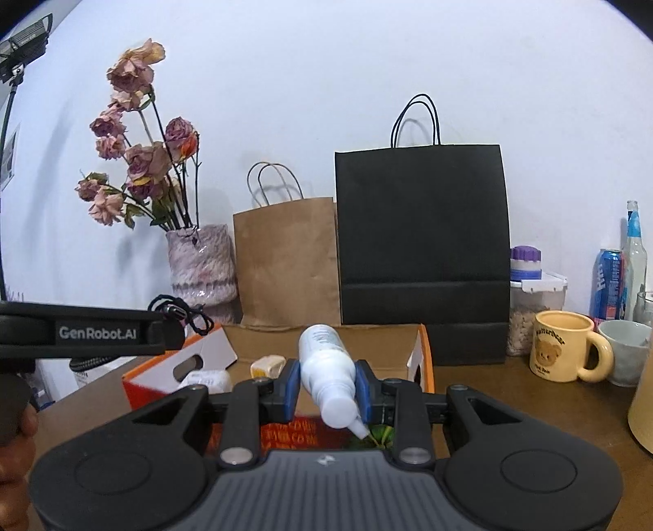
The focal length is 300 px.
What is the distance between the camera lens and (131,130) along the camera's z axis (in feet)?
2.006

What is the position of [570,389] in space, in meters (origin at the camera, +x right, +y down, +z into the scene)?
(0.316, 0.123, 0.287)

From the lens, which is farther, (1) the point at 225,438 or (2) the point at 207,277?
(2) the point at 207,277

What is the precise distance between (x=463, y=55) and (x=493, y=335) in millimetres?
520

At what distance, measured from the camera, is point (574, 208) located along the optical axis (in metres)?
0.420

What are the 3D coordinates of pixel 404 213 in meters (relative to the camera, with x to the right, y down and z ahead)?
(0.108, -0.114, 0.408)

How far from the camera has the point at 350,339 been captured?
43.8cm

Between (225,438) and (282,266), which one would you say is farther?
(282,266)

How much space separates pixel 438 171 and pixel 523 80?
33.0 centimetres

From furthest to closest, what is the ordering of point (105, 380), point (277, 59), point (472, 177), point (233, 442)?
point (277, 59), point (105, 380), point (472, 177), point (233, 442)

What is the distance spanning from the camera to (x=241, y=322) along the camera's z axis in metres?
0.582

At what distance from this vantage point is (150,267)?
2.245 feet

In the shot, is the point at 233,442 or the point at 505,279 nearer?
the point at 233,442

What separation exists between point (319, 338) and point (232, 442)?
0.099 m

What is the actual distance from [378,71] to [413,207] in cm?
30.6

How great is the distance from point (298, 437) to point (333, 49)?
650 millimetres

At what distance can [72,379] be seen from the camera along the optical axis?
94.3 centimetres

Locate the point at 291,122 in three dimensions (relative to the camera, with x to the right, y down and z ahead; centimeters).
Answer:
(-7.1, -33.5, 52.0)

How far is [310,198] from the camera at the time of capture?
19.40 inches

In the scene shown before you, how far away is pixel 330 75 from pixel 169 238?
0.439 meters

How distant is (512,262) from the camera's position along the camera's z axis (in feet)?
1.291

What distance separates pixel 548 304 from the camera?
375 mm

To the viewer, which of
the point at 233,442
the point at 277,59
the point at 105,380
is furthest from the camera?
the point at 277,59
